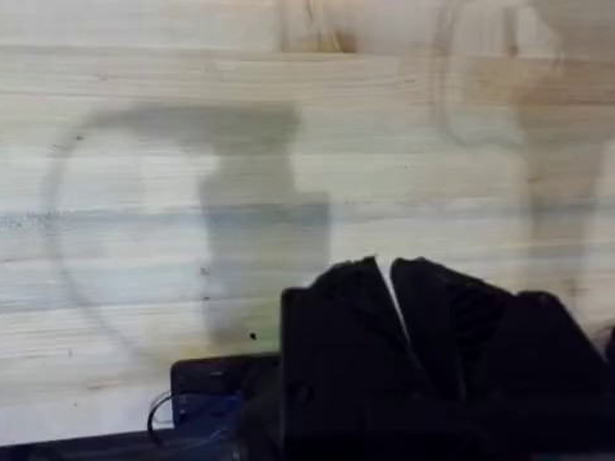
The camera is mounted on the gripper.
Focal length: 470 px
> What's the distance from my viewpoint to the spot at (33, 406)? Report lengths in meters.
about 0.423 m
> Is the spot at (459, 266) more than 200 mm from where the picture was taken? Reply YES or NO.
YES
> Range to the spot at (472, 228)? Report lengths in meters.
about 0.495 m
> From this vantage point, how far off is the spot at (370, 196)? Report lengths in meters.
about 0.464 m
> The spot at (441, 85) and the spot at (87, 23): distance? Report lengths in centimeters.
about 32.4 cm
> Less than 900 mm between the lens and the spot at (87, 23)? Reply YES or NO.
YES
